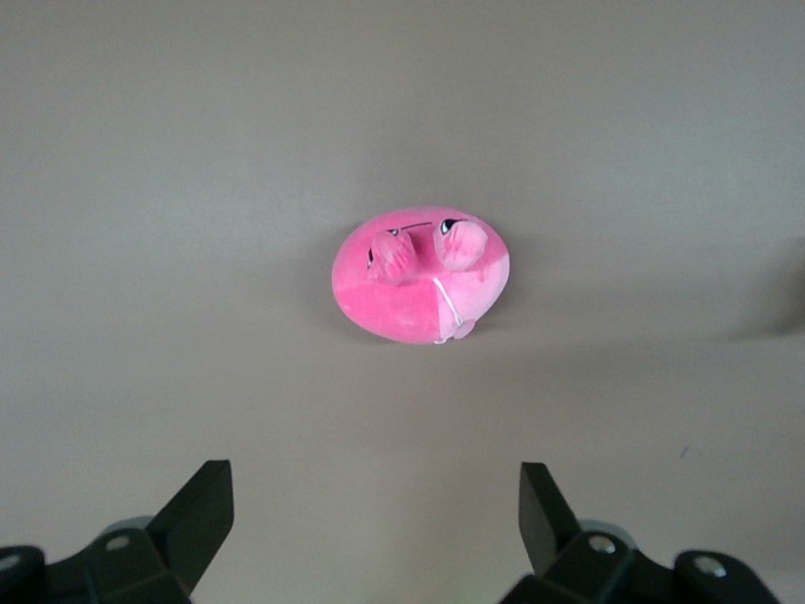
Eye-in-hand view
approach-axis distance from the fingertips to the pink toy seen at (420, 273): 12.0 inches
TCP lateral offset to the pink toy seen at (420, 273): right 0.9 inches
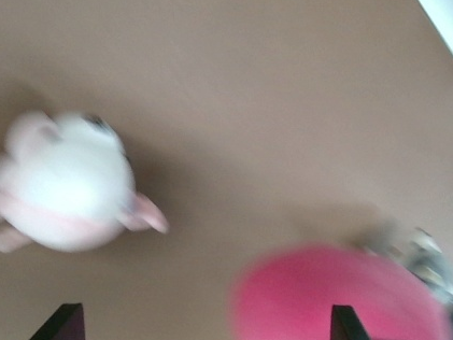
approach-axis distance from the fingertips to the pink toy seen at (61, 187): 6.0 inches
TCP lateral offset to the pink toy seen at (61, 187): left 4.7 inches
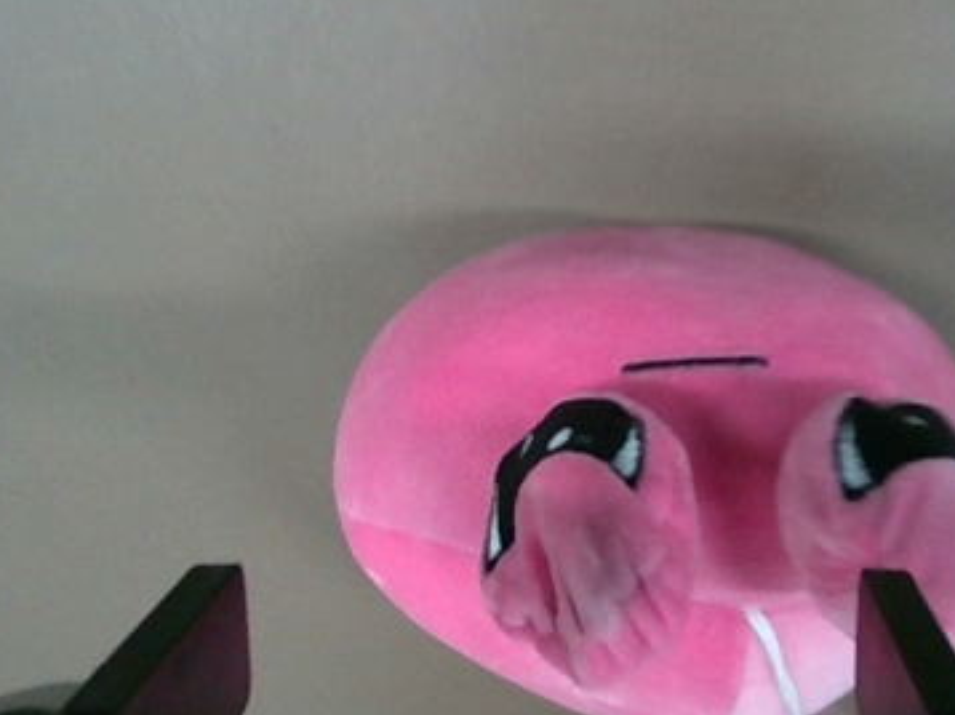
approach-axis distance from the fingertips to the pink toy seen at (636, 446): 1.6 inches
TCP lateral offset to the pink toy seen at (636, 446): right 0.6 inches
